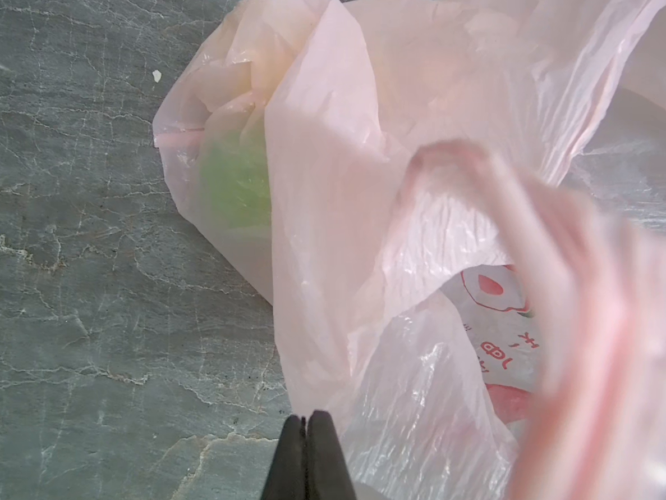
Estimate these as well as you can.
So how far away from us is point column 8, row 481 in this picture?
Around 17.9 cm.
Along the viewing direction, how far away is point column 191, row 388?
Around 22.3 cm.
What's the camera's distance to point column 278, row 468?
Around 7.7 cm.
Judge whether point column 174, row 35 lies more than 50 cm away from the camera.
No.
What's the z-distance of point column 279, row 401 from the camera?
Around 24.1 cm.
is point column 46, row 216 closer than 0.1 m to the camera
No.
